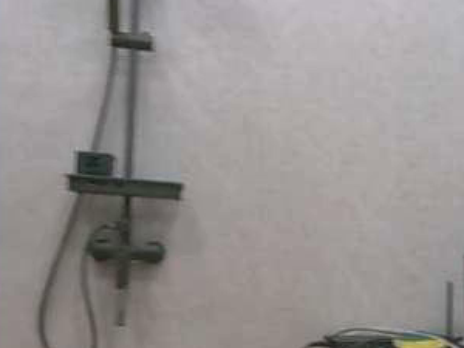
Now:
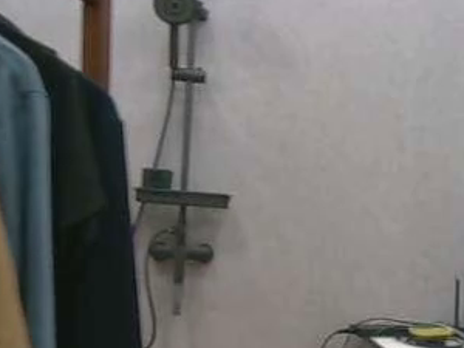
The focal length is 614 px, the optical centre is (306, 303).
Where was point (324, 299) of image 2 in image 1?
[294, 305]
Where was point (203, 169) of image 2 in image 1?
[151, 153]
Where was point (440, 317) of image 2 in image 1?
[430, 326]
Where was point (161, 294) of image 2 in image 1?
[102, 301]
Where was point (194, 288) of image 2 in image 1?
[141, 293]
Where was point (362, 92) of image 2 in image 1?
[338, 64]
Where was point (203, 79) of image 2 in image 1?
[150, 46]
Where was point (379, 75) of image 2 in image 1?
[358, 44]
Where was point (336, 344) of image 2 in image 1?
out of view
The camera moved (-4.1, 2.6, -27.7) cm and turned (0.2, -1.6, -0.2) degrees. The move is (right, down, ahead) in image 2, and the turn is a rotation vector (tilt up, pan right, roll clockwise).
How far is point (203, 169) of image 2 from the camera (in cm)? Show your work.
Match in image 1: (151, 153)
Lens distortion: small
With the camera's turn undone = (151, 153) rotated by (-0.2, 1.6, 0.2) degrees = (170, 156)
Disparity in x = 170 − 203 = -33 px
Pixels from centre = 170 − 306 = -136 px
Depth = (focal length × move right − pixels from centre × move ahead) / disparity = (614 × (-4.1) − (-136) × (-27.7)) / (-33) = (-2517.4 − 3767.2) / (-33) = -6284.6 / (-33) = 190.4 cm
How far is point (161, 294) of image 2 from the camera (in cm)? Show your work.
Match in image 1: (102, 301)
Lens distortion: small
With the camera's turn undone = (102, 301) rotated by (-0.2, 1.6, 0.2) degrees = (121, 302)
Disparity in x = 121 − 161 = -40 px
Pixels from centre = 121 − 306 = -185 px
Depth = (focal length × move right − pixels from centre × move ahead) / disparity = (614 × (-4.1) − (-185) × (-27.7)) / (-40) = (-2517.4 − 5124.5) / (-40) = -7641.9 / (-40) = 191.0 cm
